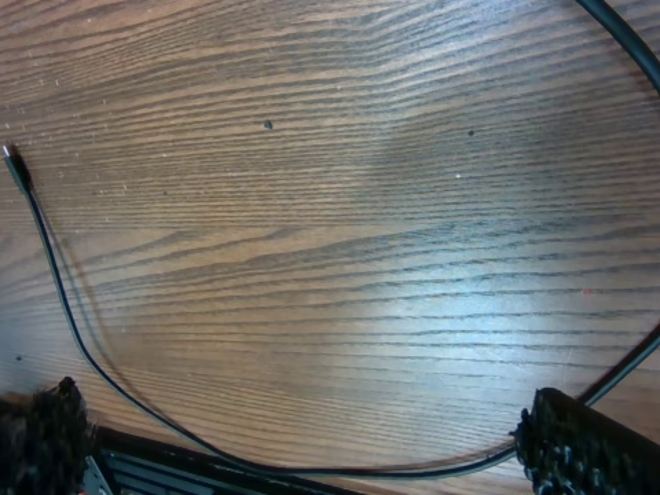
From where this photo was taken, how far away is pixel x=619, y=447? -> 7.1cm
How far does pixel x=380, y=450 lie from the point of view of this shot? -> 28.6cm
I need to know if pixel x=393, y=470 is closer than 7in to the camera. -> no
